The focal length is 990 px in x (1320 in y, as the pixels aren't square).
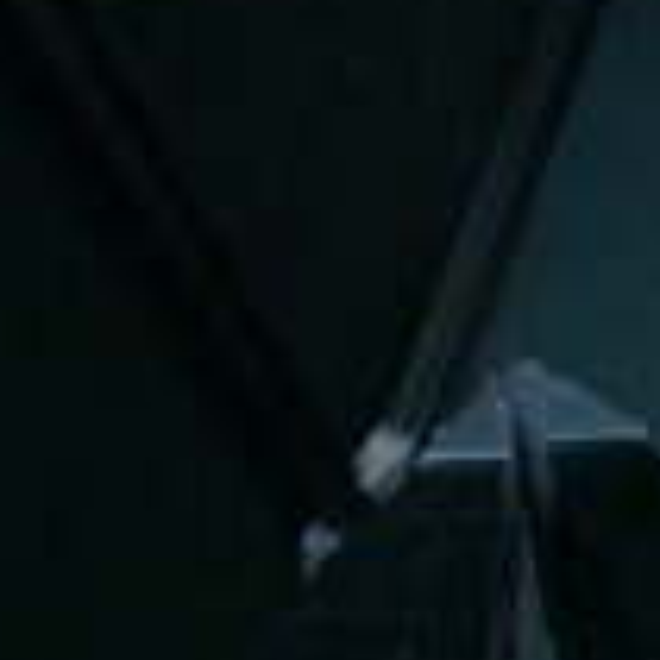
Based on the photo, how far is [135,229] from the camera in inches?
12.18

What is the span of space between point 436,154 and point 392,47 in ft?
0.190

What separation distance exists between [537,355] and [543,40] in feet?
0.431

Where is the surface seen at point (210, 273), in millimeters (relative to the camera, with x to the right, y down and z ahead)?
(-38, -14, 334)

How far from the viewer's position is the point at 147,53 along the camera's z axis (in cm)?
29.3

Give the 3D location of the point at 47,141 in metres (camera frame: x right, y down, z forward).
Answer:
(-0.074, -0.038, 0.275)

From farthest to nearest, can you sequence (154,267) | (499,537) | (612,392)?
1. (612,392)
2. (154,267)
3. (499,537)

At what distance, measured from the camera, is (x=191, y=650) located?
377mm

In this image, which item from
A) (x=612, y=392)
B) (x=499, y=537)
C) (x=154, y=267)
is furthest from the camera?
(x=612, y=392)

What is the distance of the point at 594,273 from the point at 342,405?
131 millimetres

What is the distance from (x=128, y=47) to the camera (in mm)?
281

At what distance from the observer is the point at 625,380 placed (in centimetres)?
42.9

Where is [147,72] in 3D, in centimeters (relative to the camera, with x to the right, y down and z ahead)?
(-5.2, -5.6, 29.3)

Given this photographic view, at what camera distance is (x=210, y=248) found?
1.083 feet

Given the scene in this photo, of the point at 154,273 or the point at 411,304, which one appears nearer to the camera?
the point at 154,273

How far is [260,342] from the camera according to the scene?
14.29 inches

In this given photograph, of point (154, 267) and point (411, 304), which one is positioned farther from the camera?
point (411, 304)

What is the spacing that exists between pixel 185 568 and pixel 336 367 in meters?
0.088

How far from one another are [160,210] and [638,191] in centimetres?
25.5

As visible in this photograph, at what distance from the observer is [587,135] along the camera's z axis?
48.7 cm

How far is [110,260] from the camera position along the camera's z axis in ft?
0.994

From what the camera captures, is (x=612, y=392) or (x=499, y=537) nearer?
(x=499, y=537)

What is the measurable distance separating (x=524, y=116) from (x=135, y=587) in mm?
258
